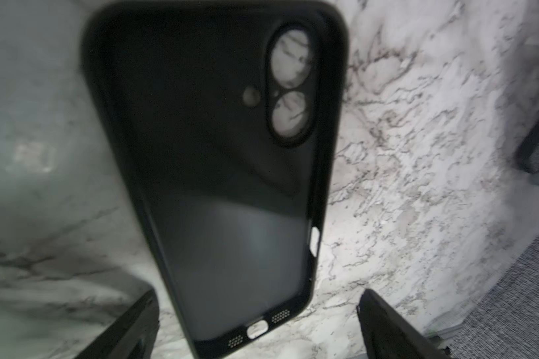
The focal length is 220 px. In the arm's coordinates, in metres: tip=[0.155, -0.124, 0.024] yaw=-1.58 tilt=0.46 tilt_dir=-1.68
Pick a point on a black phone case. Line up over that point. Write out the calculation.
Black phone case: pixel (227, 185)
Where the gripper would land: (237, 268)
Gap right in the picture ≈ -0.001 m
Gap up in the picture ≈ 0.045 m
Picture right, in the arm's axes = (cos(yaw), sin(yaw)) = (cos(-1.58), sin(-1.58)) = (-0.009, -1.000)
Picture up, in the arm's axes = (-sin(yaw), cos(yaw)) = (1.000, -0.009)
Move = gap right × picture right + gap up × picture up = -0.001 × (-0.009, -1.000) + 0.045 × (1.000, -0.009) = (0.045, 0.001) m
Goal = tip + move = (0.155, -0.124) + (0.045, 0.001) = (0.200, -0.123) m
Distance to move = √(0.045² + 0.001²) = 0.045 m
Already lined up (within 0.02 m)? 0.045 ≥ 0.02, so no
